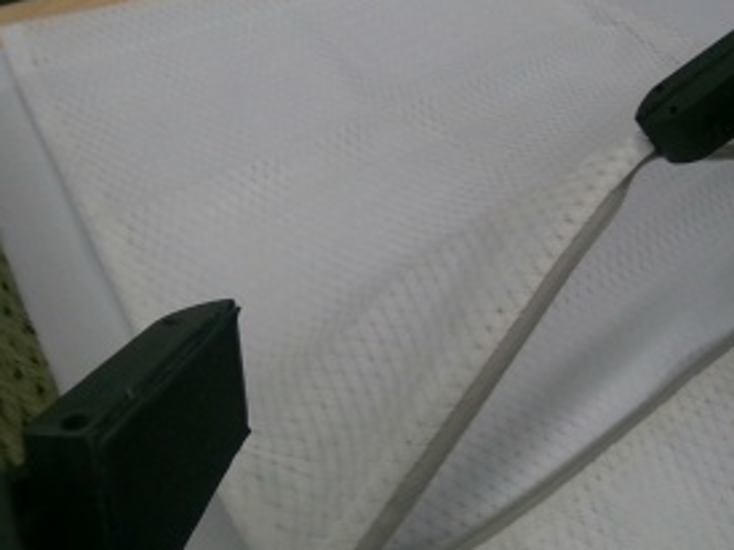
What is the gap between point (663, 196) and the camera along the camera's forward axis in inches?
11.86

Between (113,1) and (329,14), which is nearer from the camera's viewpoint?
(329,14)

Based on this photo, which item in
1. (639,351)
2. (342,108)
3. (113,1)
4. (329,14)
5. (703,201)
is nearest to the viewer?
(639,351)

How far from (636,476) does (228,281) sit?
0.643ft

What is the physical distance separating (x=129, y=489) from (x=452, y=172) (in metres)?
0.272

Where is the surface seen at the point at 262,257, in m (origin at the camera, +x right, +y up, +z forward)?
(-0.049, 0.008, 0.287)

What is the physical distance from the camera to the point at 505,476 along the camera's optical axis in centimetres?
21.5

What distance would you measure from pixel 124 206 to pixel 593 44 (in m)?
0.317

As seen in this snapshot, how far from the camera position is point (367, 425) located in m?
0.225

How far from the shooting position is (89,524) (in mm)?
66

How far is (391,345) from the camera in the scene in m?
0.253

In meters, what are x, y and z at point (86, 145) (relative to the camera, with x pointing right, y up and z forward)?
(-0.153, 0.071, 0.340)

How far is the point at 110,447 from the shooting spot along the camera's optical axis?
0.218ft

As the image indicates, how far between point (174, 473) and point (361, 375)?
0.169 m

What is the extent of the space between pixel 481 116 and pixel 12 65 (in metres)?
0.293

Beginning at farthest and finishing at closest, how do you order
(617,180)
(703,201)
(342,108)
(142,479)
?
(342,108) → (703,201) → (617,180) → (142,479)

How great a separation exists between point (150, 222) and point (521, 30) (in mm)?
278

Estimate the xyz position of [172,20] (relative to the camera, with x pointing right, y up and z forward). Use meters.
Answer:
(-0.131, 0.174, 0.418)

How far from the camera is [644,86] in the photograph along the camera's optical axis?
359 mm

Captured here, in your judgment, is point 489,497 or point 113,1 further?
point 113,1

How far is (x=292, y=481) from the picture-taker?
0.723 ft

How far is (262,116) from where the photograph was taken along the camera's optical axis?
0.352m

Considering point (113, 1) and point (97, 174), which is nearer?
point (97, 174)
